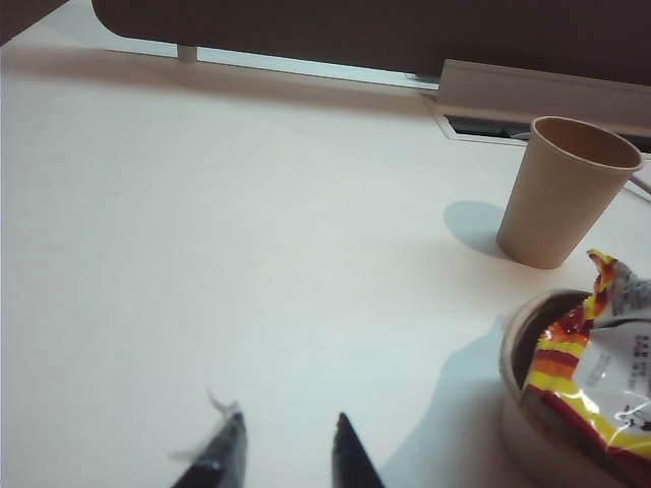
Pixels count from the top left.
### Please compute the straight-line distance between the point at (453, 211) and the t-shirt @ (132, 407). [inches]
I can't tell, because I don't see any t-shirt.

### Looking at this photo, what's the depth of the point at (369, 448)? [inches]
Estimated at 8.6 inches.

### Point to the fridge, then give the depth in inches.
I'd need a view that shows the fridge, and this one doesn't.

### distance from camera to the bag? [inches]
6.4 inches.

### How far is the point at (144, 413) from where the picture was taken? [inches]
About 8.5 inches from the camera.

